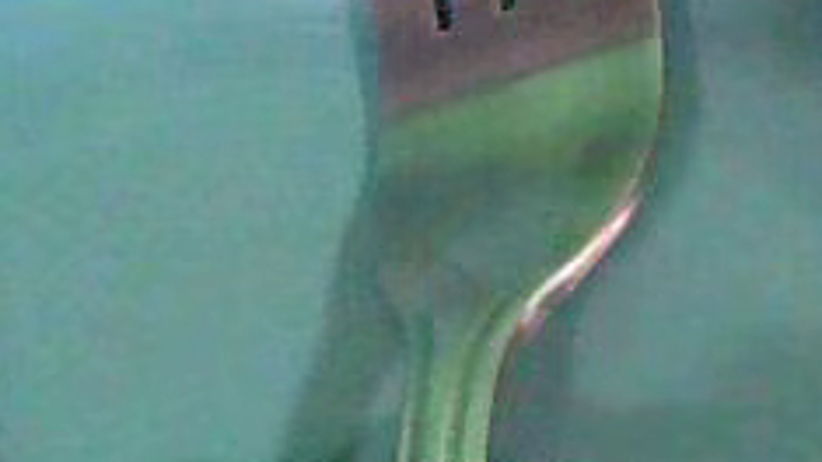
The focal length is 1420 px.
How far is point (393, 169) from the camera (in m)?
0.107
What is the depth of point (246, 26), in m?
0.111
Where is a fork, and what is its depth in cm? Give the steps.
Location: (519, 29)
Opposite edges: (379, 234), (636, 206)
Size in pixels = √((636 − 379)² + (234 − 206)²) = 259 px
Actual size ≈ 1.9 cm
Distance from the camera = focal length × actual size ÷ size in pixels = 1420 × 1.9 ÷ 259 = 10.4 cm
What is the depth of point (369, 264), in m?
0.108
